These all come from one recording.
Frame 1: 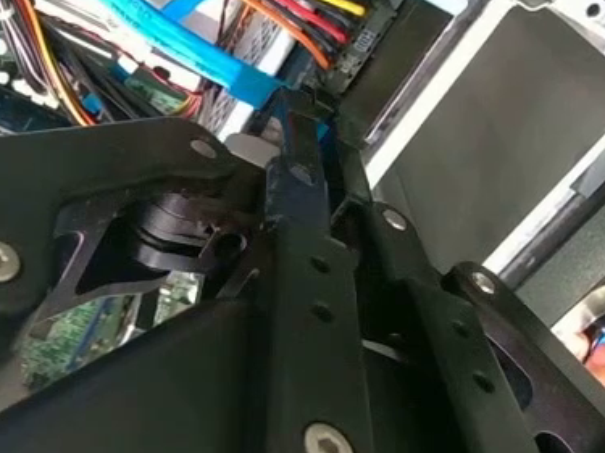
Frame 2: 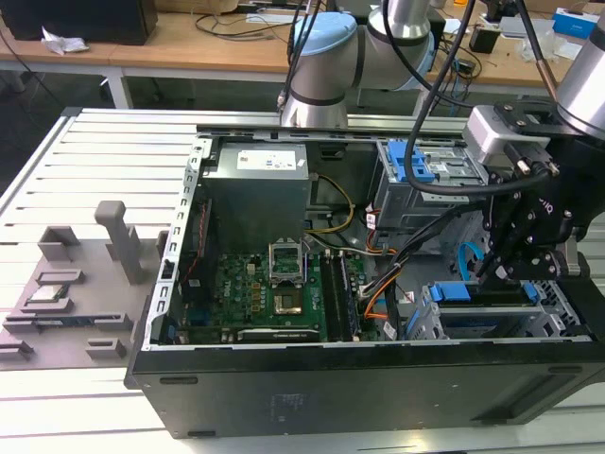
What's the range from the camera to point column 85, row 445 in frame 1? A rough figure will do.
Close to 6 centimeters.

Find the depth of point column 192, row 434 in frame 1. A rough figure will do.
I'd estimate 7 centimeters.

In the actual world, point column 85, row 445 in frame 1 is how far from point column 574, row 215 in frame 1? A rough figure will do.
It's about 14 centimeters.

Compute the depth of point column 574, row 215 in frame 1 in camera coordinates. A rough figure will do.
17 centimeters or so.

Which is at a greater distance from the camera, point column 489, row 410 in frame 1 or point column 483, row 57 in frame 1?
Point column 483, row 57 in frame 1 lies farther out.

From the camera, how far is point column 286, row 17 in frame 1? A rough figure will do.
The camera is 15 centimeters from point column 286, row 17 in frame 1.

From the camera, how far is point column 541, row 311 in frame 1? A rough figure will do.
18 centimeters or so.

